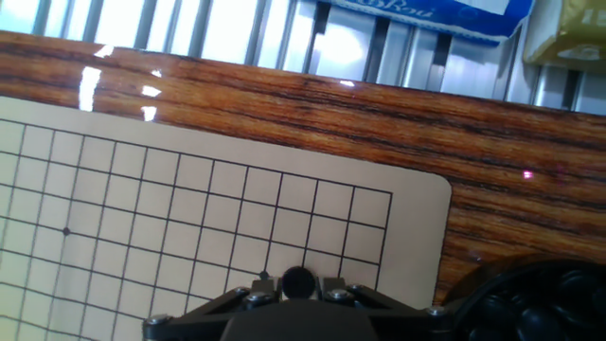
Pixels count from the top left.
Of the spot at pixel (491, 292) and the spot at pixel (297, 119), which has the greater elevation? The spot at pixel (491, 292) is higher.
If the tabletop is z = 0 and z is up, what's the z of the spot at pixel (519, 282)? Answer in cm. It's 4.1 cm up.
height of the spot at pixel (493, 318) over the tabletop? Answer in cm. Its height is 4.3 cm.
